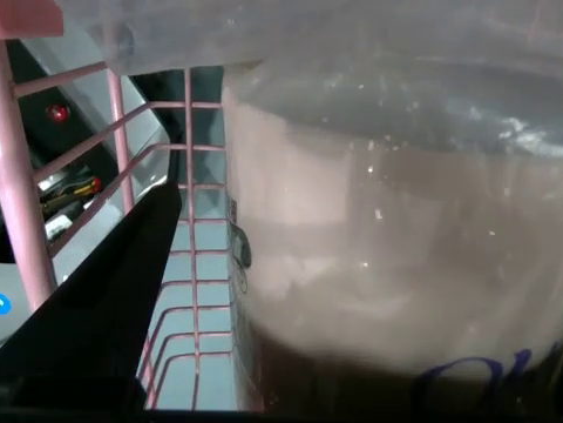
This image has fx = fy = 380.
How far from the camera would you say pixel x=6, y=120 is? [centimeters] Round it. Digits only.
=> 8
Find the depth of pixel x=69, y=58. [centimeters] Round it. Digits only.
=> 55
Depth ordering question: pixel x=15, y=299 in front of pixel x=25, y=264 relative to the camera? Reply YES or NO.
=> NO.
